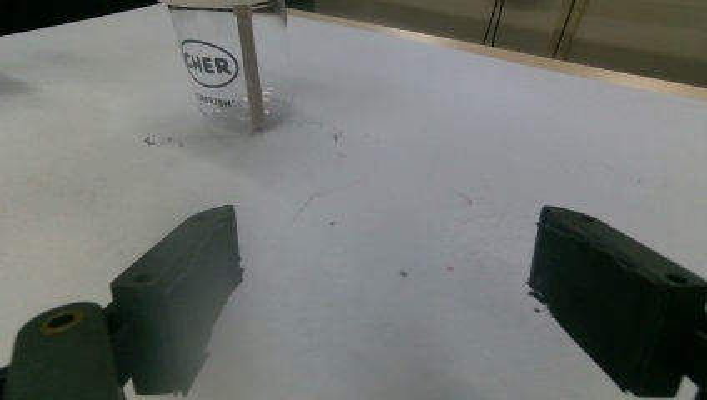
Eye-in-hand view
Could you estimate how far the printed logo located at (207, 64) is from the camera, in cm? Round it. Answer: around 22 centimetres
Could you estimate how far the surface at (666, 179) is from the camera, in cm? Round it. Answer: around 22 centimetres
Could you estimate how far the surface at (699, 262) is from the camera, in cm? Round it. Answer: around 17 centimetres
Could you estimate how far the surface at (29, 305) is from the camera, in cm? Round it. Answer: around 15 centimetres
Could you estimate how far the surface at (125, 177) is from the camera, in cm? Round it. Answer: around 22 centimetres
